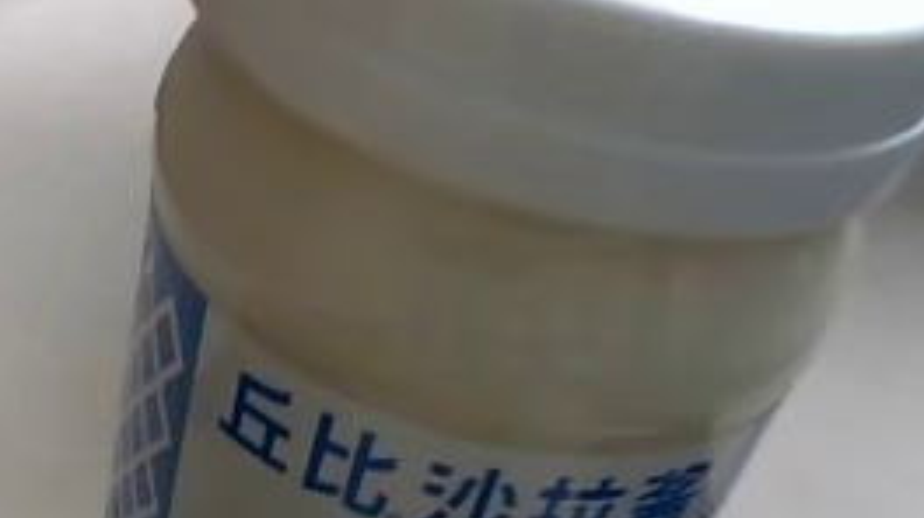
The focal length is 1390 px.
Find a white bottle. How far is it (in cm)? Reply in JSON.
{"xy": [558, 64], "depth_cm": 8.5}
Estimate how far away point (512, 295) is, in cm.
9.7
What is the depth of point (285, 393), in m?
0.108
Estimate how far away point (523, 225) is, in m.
0.094
